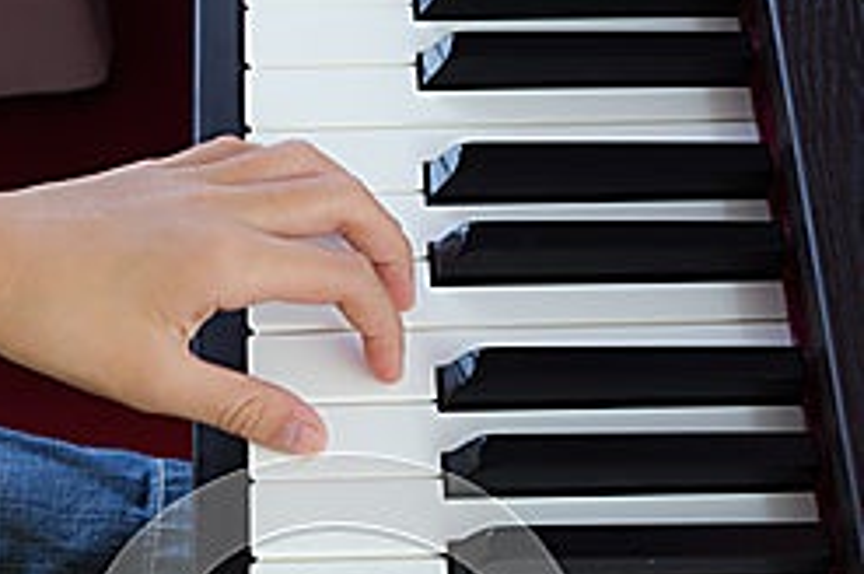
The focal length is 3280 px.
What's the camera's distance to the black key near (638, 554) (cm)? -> ~80.0 cm
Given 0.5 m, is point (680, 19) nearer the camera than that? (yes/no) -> No
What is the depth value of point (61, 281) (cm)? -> ~86.1 cm
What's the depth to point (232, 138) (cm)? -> ~86.9 cm
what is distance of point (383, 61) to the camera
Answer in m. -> ~0.884 m
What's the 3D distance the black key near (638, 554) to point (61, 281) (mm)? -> ~175 mm
